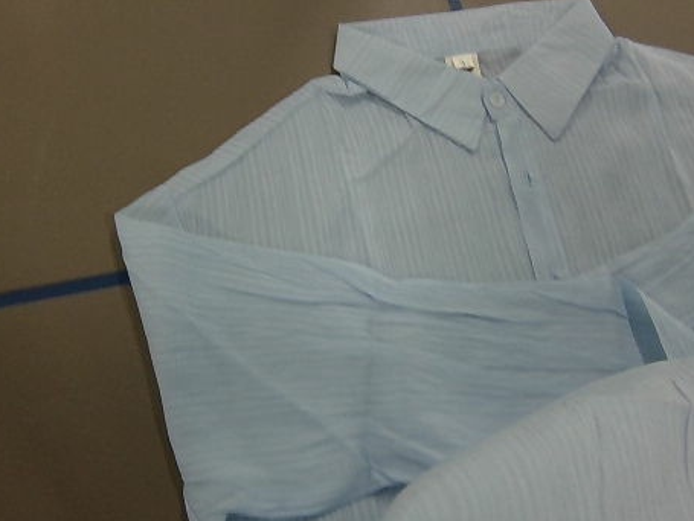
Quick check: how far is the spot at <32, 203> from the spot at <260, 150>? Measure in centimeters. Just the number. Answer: 15.9
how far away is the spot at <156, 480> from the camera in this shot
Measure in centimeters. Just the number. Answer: 42.6
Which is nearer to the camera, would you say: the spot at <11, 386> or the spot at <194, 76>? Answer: spot at <11, 386>
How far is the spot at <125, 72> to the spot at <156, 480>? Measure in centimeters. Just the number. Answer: 28.9
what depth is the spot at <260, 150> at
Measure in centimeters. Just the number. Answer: 50.7
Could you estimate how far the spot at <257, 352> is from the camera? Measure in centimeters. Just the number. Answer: 45.8
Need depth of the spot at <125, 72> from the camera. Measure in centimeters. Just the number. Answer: 51.5
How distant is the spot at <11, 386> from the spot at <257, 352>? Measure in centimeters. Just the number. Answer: 15.3
